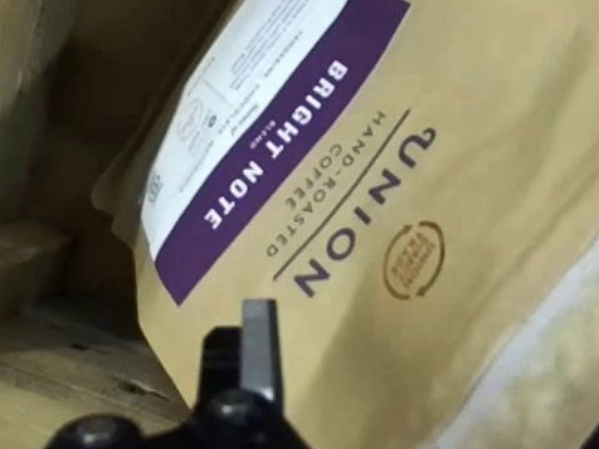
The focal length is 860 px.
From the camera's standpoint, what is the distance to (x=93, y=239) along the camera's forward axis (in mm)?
323

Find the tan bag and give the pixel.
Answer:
[526, 82]

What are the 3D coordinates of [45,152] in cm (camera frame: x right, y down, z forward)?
(-9.6, -2.7, 32.1)

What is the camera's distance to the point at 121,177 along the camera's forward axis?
12.29 inches

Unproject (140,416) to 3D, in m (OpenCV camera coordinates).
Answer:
(-0.045, 0.055, 0.240)

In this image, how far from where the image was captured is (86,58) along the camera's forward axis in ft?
1.034

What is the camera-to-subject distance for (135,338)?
0.984 feet

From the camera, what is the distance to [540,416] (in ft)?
0.454

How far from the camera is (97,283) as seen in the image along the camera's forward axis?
32.4 centimetres

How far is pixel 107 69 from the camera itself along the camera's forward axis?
12.40 inches

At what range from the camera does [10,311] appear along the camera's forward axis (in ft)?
0.907
